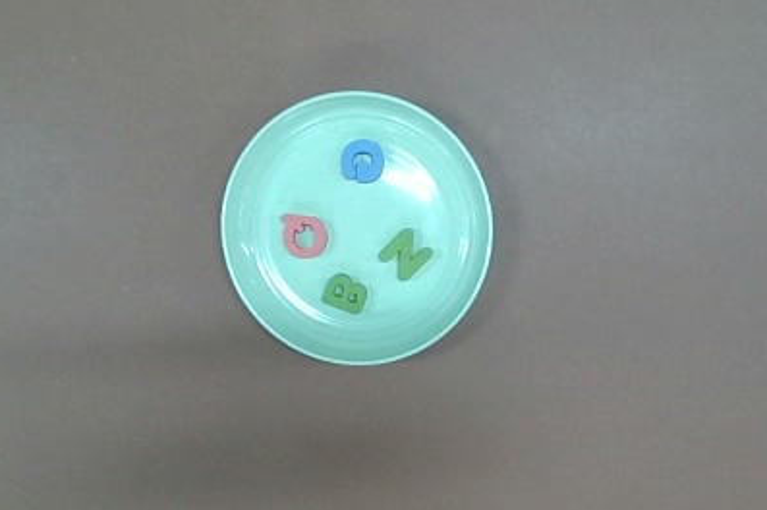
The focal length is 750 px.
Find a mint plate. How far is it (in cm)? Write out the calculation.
Position in the image: (259, 273)
Endpoints: (357, 91), (357, 366)
Apparent size = 366 - 91 = 275 px
Real size ~ 20.0 cm
Distance from the camera = focal length * real size / apparent size = 750 * 20.0 / 275 = 54.5 cm
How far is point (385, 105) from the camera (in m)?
0.54
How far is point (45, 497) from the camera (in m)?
0.61
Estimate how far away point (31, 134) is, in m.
0.56
